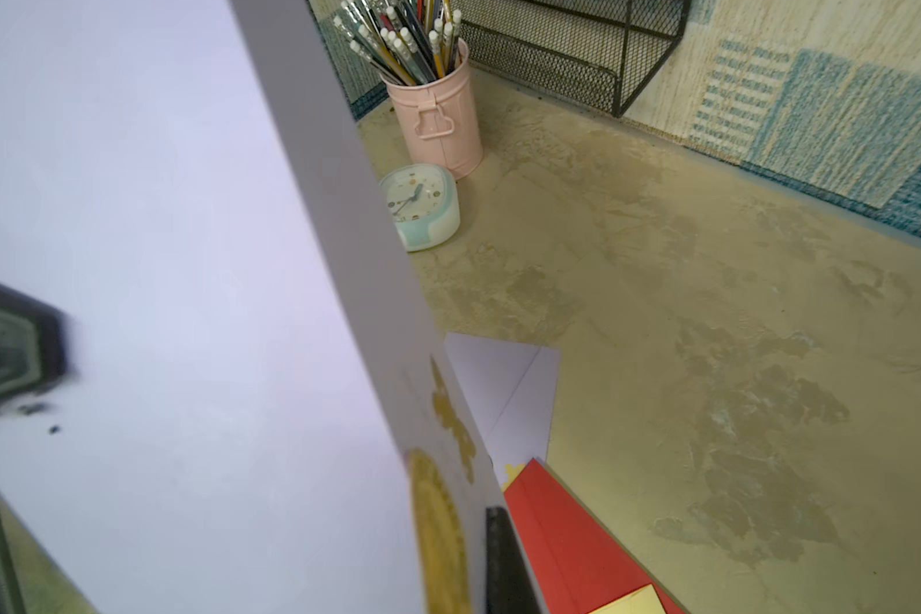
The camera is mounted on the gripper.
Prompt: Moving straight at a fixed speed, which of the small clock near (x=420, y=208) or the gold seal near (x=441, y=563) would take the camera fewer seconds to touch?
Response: the gold seal

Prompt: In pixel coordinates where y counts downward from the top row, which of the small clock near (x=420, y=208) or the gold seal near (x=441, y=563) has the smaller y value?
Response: the small clock

